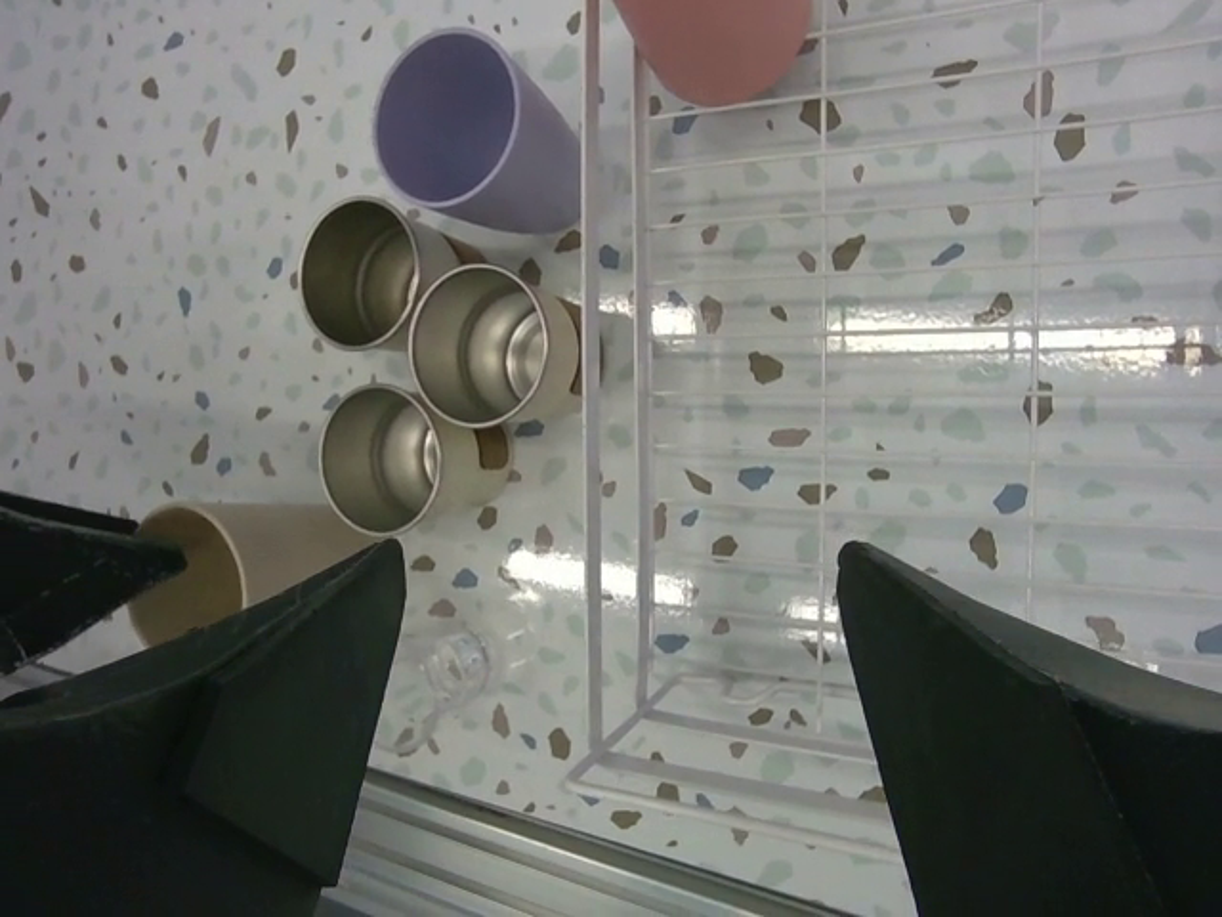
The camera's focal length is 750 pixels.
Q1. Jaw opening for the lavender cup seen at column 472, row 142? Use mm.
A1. 75 mm

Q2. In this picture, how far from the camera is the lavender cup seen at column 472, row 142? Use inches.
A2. 15.1 in

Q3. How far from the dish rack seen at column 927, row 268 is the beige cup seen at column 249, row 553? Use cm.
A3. 35.5 cm

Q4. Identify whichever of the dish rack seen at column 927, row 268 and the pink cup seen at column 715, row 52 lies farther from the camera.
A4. the dish rack

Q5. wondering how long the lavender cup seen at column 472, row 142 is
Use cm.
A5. 10.8 cm

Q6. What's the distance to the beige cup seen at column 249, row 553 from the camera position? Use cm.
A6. 36.4 cm

